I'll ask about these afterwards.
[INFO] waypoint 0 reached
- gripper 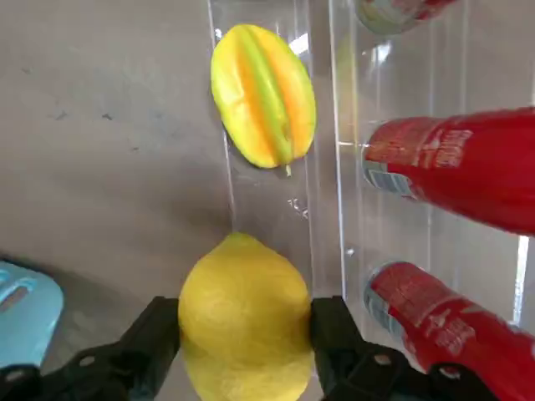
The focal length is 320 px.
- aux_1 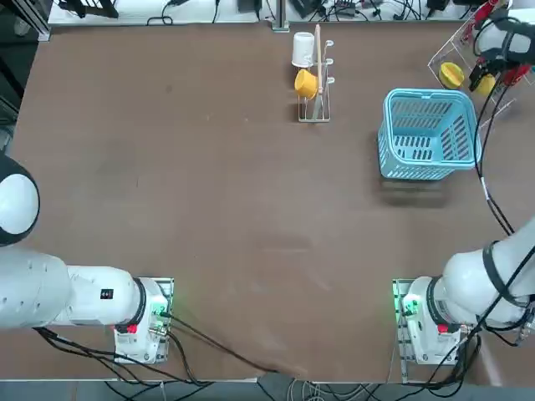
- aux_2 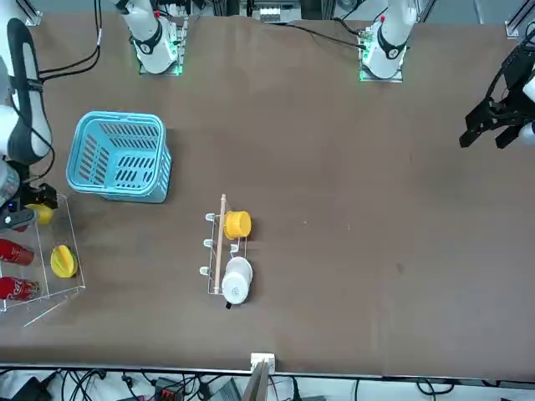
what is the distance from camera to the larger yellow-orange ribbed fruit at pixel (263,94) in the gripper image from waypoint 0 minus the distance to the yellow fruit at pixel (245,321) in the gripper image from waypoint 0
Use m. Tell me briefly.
Estimated 0.099 m.
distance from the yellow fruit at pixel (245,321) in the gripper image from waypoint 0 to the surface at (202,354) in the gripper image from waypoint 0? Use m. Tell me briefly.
I'd say 0.021 m.
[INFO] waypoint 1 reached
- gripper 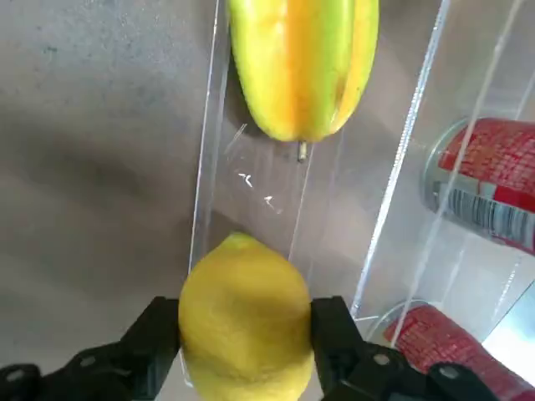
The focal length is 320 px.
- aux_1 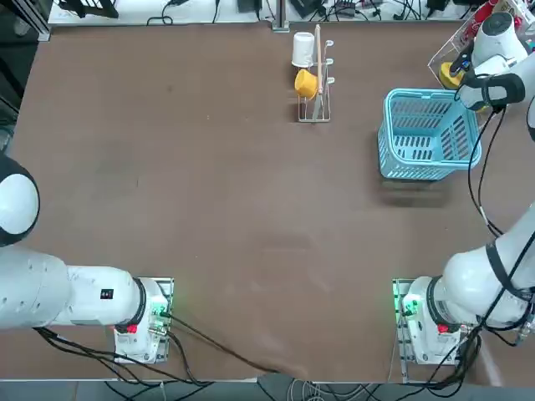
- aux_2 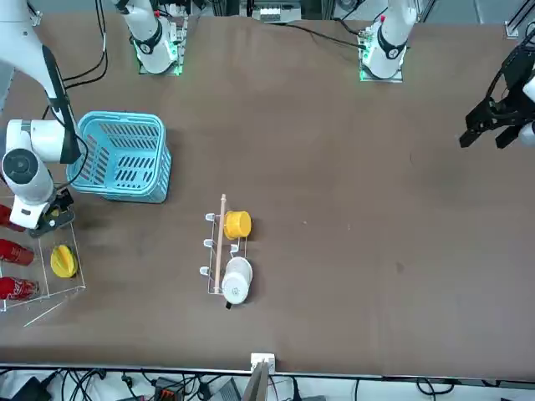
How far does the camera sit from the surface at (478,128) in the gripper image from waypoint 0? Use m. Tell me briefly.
Somewhere near 0.136 m.
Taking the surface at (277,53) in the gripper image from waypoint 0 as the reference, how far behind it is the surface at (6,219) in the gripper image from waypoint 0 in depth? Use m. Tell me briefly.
Roughly 0.034 m.
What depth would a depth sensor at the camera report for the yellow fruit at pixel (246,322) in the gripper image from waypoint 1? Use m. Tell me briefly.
Its depth is about 0.116 m.
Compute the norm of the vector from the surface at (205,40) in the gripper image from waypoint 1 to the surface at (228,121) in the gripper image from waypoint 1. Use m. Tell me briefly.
It comes to 0.043 m.
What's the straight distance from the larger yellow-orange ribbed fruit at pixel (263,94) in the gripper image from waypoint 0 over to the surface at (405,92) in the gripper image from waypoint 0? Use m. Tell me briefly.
Estimated: 0.159 m.
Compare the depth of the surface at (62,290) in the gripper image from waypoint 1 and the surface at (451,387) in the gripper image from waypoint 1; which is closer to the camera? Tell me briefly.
Looks like the surface at (451,387) in the gripper image from waypoint 1.
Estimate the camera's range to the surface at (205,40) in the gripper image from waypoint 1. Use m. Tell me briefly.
0.166 m from the camera.
